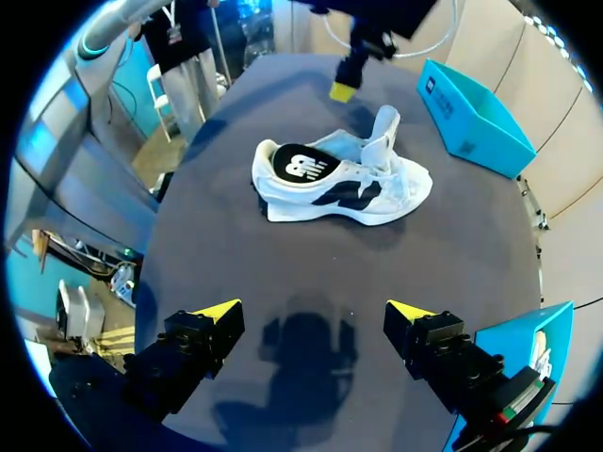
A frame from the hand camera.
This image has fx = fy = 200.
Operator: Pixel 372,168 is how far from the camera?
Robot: 23.8cm
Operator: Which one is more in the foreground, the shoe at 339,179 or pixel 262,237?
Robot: the shoe at 339,179
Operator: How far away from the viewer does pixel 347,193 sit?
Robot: 25.8cm
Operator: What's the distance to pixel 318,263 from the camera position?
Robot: 29.1cm
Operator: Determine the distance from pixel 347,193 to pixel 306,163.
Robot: 6.9cm
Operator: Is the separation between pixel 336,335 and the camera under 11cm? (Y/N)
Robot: N
